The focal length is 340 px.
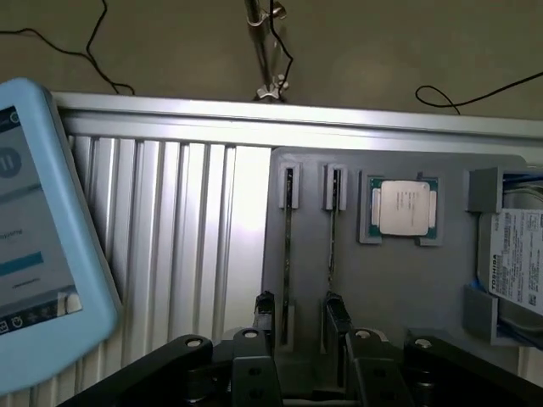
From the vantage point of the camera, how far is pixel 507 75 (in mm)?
1141

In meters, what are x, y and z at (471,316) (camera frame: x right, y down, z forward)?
(0.154, 0.084, 0.254)

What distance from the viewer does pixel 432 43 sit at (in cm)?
115.0

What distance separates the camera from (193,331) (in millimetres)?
286

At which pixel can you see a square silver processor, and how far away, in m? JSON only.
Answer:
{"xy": [402, 208], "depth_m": 0.257}

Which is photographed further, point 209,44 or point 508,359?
point 209,44

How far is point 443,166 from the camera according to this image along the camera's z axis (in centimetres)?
26.8

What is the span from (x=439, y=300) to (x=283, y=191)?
0.155 metres

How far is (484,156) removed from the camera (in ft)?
0.879

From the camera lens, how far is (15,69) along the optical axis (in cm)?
120.0

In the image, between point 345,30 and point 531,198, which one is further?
point 345,30

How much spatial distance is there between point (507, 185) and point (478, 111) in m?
1.115

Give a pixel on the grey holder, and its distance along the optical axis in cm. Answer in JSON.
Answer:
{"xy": [381, 287], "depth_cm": 27.0}

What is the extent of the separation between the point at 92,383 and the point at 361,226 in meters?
0.268

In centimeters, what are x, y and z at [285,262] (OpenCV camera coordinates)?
(1.2, 4.5, 27.2)

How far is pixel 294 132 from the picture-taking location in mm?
282

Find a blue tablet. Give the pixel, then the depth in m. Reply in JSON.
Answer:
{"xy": [41, 229], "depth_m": 0.252}

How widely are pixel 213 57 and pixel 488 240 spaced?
3.753ft

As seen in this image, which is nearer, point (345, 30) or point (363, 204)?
point (363, 204)

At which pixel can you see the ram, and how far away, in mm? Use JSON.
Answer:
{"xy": [288, 245], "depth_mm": 272}

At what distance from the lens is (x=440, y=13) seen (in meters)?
1.151

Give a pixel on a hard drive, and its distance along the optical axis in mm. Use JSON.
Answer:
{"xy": [517, 263], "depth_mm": 214}
